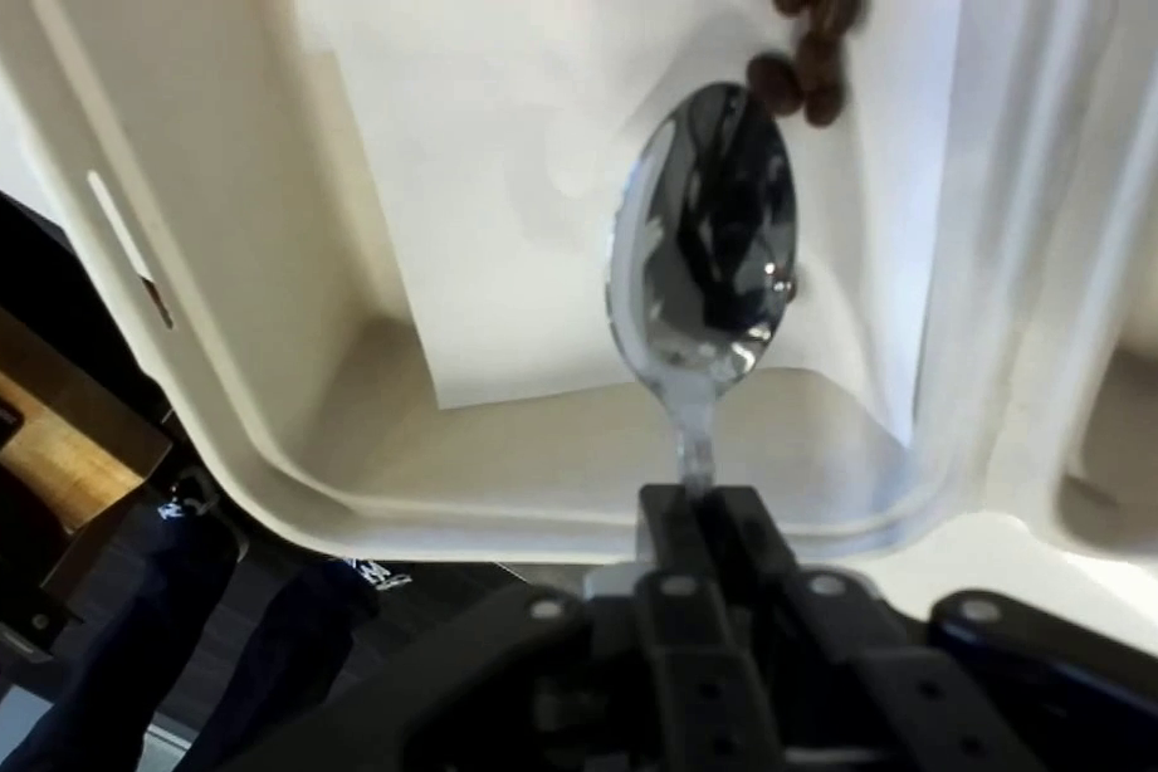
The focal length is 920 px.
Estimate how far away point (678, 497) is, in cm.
16.1
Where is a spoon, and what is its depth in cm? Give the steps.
Location: (707, 239)
Edges: (609, 268), (794, 284)
Size in pixels = √((794 − 609)² + (284 − 268)²) = 186 px
Actual size ≈ 3.3 cm
Distance from the camera = focal length × actual size ÷ size in pixels = 920 × 3.3 ÷ 186 = 16.3 cm
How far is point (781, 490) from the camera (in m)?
0.198
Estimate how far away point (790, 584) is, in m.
0.129
